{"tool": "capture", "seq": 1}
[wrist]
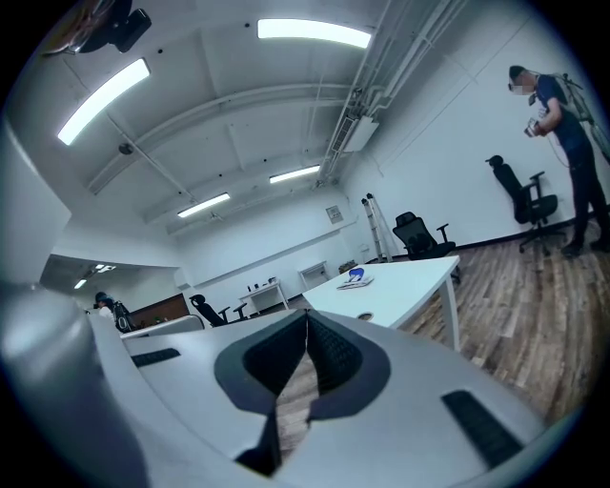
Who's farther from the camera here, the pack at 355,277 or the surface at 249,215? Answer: surface at 249,215
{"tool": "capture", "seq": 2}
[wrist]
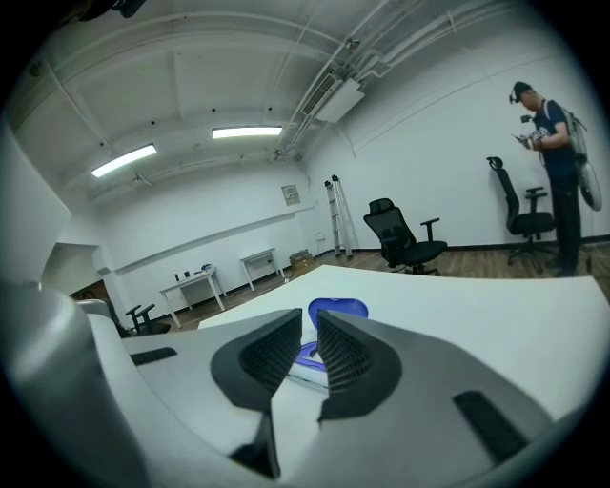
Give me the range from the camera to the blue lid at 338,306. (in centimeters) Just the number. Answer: 23
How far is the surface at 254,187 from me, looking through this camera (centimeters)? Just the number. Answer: 330
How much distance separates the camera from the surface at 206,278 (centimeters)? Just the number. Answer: 277
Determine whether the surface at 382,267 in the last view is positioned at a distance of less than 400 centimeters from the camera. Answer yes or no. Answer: Yes.
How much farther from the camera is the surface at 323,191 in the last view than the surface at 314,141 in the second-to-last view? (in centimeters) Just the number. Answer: 63
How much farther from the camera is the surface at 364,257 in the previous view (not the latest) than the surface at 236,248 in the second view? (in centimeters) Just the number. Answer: 126
